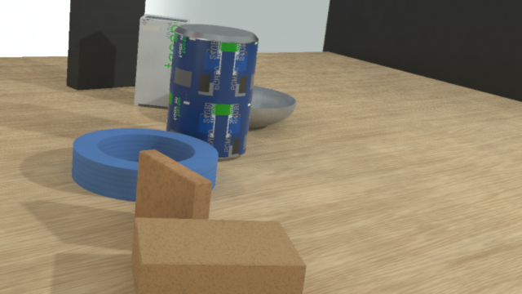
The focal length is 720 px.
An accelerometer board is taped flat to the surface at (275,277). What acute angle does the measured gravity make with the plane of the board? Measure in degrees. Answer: 0
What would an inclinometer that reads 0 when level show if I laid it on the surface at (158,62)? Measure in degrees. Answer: 90
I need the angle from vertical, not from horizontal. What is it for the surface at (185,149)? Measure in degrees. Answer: 0
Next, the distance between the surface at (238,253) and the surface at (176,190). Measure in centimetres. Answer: 8
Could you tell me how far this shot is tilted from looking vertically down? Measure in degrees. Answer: 74
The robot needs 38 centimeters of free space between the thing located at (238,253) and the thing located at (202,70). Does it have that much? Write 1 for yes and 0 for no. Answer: 0
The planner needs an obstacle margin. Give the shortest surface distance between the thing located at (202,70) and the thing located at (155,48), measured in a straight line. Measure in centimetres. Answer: 11
